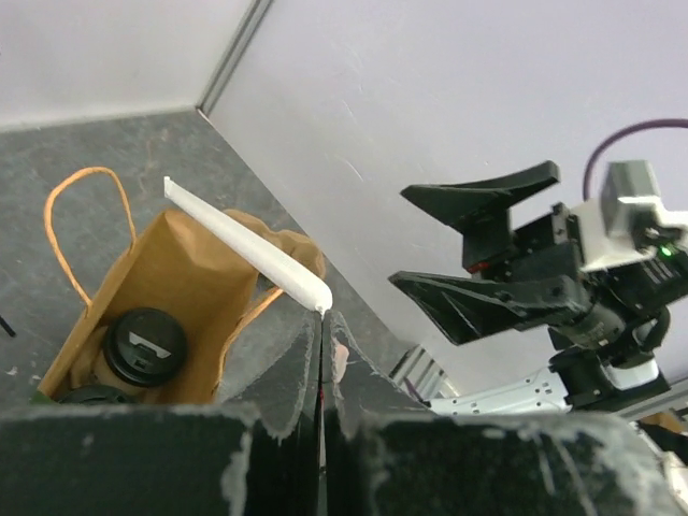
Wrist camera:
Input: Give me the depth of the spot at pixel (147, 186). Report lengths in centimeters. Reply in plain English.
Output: The distance between the lens and the spot at pixel (147, 186) is 80.5cm.
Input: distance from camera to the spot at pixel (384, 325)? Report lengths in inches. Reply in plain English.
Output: In this image, the depth of the spot at pixel (384, 325) is roughly 38.9in.
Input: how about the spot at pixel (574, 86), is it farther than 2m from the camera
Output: nope
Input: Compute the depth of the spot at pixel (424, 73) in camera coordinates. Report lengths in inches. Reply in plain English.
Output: Seen from the camera, the spot at pixel (424, 73) lies at a depth of 32.4in.
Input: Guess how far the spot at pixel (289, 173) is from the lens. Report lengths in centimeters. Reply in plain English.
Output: The spot at pixel (289, 173) has a depth from the camera of 102.6cm.
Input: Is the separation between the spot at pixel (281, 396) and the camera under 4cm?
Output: nope
